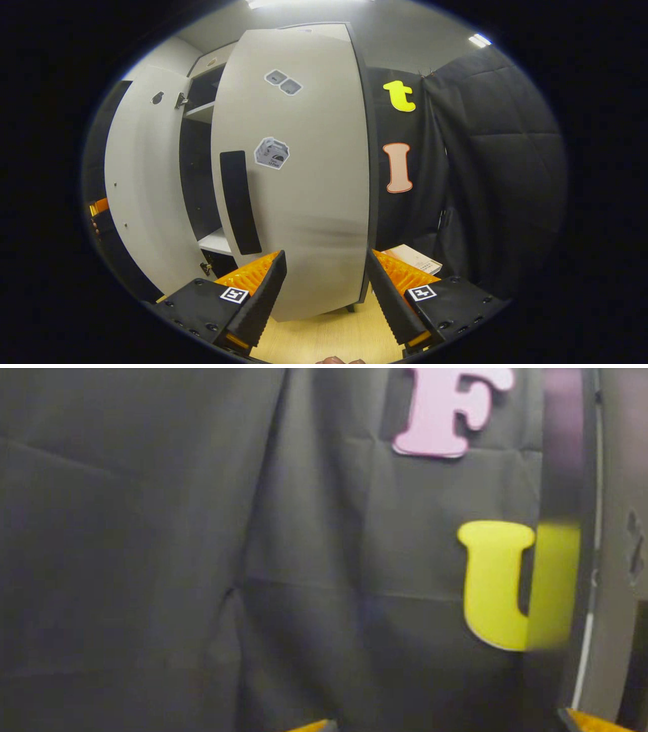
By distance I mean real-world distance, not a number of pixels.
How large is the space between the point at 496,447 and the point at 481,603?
46.1 cm

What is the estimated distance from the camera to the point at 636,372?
0.745ft

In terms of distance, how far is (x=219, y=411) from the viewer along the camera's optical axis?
930mm

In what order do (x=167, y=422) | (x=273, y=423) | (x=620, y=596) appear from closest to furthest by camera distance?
(x=620, y=596)
(x=167, y=422)
(x=273, y=423)

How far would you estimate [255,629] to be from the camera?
1.07 m

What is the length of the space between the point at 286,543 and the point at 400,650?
42.8cm

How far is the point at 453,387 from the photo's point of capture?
3.218ft

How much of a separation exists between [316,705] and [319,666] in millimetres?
128

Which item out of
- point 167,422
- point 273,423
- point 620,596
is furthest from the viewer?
point 273,423

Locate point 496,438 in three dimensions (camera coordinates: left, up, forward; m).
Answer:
(-0.434, 0.331, 0.923)

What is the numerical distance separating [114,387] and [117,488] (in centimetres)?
21.5

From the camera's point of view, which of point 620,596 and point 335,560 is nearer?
point 620,596

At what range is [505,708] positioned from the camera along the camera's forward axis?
2.769 ft

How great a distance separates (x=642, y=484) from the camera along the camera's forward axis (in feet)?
0.75

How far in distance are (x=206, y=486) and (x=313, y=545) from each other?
0.33 metres

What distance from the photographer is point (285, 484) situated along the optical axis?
1.10 metres

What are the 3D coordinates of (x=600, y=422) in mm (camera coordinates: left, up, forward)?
(-295, 161, 337)

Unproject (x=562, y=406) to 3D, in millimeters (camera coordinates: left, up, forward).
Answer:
(-316, 228, 442)

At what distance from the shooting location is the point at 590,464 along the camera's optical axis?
0.34 meters

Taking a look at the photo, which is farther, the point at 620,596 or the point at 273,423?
the point at 273,423

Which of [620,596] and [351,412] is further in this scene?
[351,412]

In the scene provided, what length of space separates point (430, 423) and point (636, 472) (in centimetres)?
82.3

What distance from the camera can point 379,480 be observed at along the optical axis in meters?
1.02
